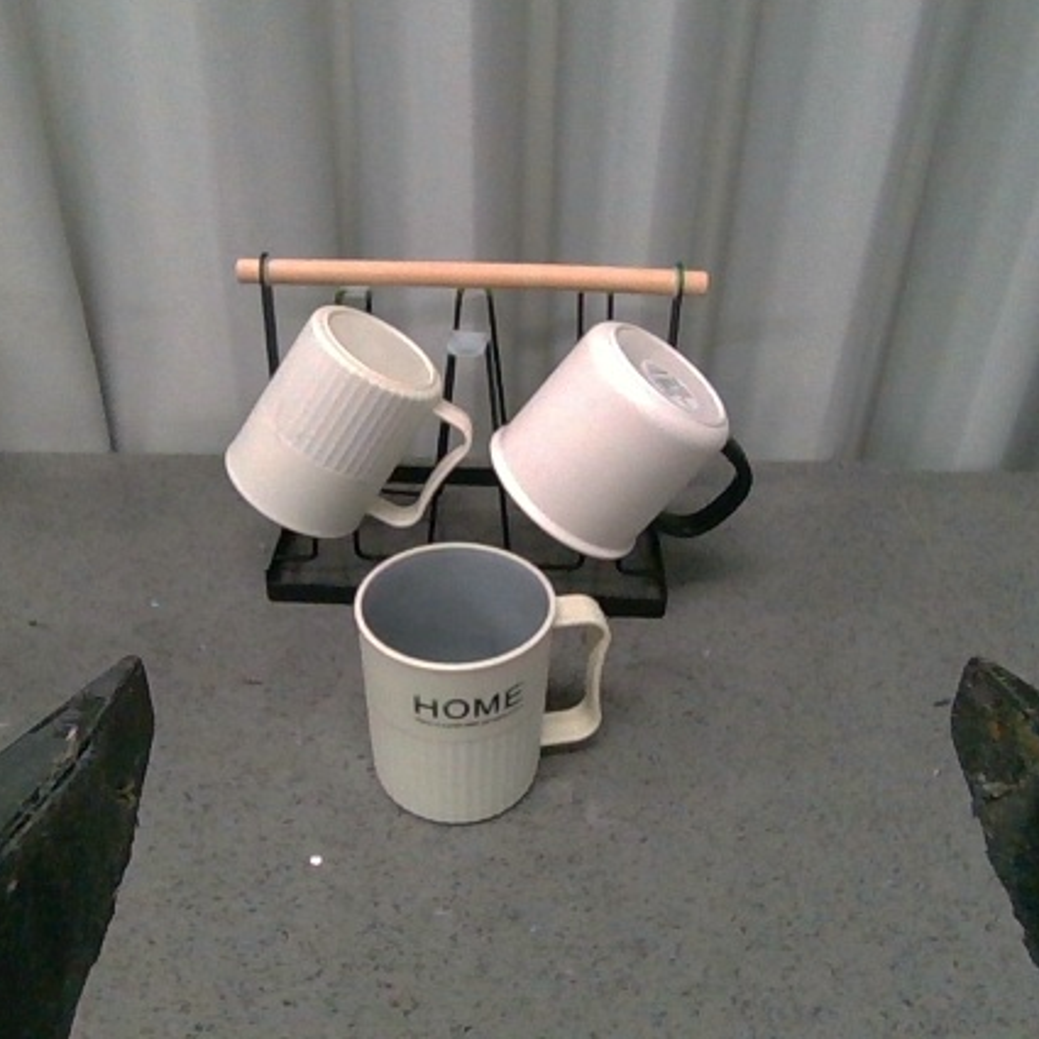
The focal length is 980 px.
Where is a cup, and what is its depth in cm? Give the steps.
Pixel: (460, 622)
Endpoints: (472, 544), (505, 810)
Size in pixels = √((505 - 472)² + (810 - 544)²) = 268 px
Real size ≈ 11.7 cm
Distance = focal length × real size / size in pixels = 980 × 11.7 / 268 = 42.8 cm
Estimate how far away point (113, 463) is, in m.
0.69
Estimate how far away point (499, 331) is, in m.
0.57
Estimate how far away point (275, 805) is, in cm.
43.2
